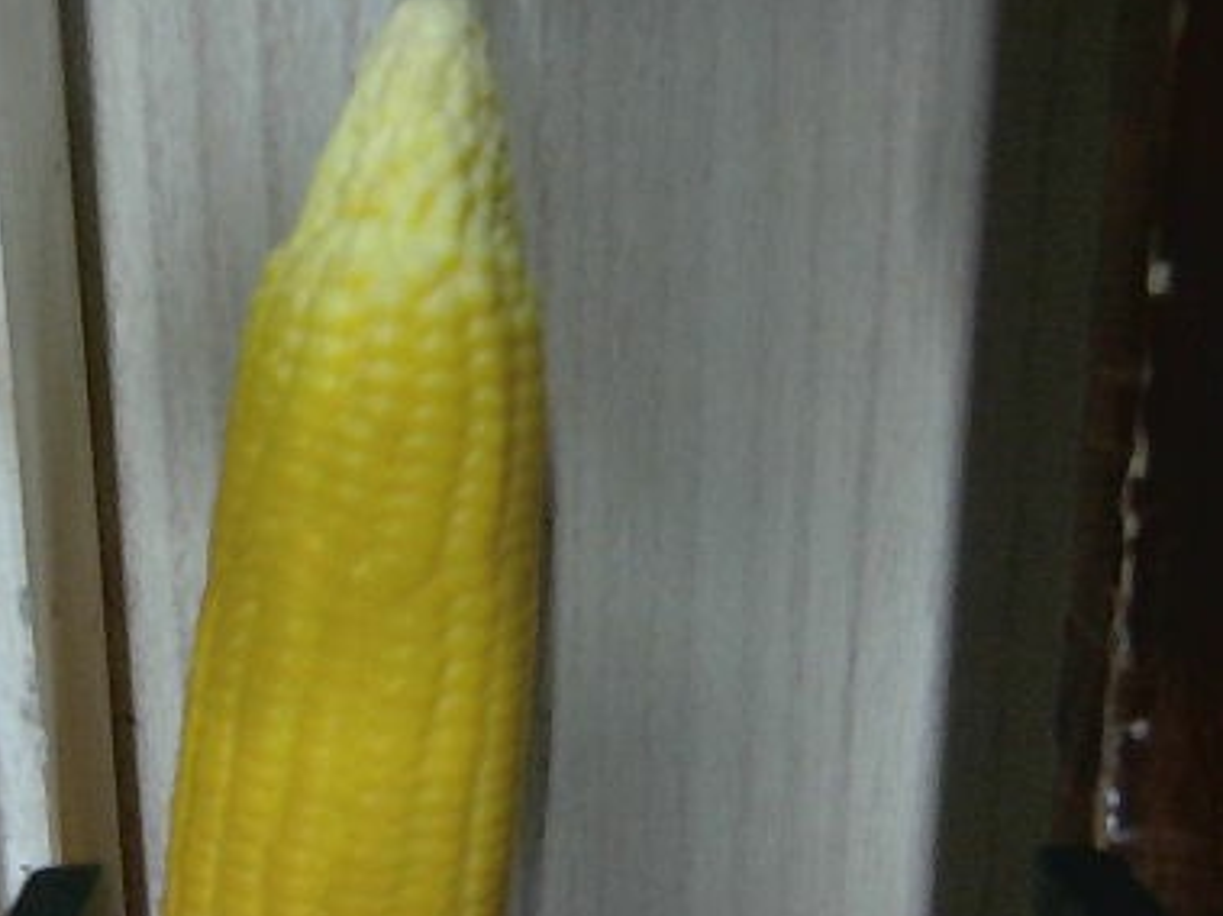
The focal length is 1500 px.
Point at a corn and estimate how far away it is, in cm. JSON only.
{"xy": [372, 643], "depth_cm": 19.2}
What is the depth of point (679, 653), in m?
0.241
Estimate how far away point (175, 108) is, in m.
0.221
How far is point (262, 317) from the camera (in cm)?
20.0
